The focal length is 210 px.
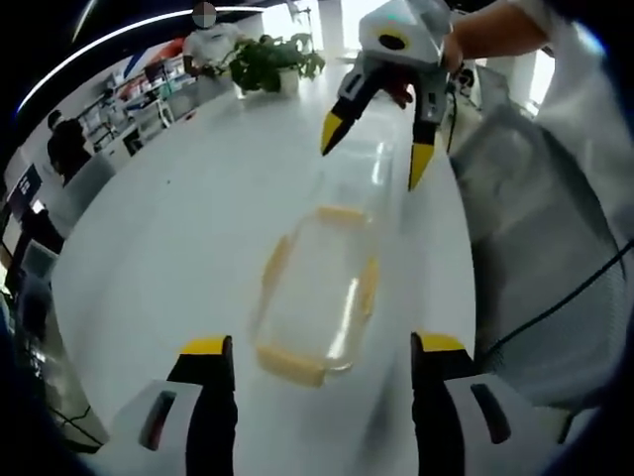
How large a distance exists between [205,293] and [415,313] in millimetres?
233

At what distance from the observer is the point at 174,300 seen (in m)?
0.208

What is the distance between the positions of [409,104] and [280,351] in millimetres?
763

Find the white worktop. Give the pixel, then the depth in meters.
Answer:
(178,228), 0.282 meters

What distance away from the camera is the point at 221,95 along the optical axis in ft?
3.165

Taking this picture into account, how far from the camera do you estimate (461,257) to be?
221 mm

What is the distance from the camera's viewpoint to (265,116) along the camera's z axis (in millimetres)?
543

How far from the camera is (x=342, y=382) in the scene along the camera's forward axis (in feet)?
0.508

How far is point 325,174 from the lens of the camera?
330 mm

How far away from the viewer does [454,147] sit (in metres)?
0.353

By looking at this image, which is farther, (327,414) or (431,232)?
(431,232)

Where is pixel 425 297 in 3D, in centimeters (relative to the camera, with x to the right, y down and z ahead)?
(10.8, 6.2, 19.7)

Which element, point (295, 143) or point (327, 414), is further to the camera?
point (295, 143)

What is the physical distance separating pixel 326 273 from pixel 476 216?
25.7 cm

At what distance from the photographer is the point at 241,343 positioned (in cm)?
18.0

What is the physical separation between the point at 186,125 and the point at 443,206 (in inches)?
37.65

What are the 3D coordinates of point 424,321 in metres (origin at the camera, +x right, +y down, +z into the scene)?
(0.102, 0.083, 0.181)

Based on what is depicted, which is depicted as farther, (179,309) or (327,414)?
(179,309)
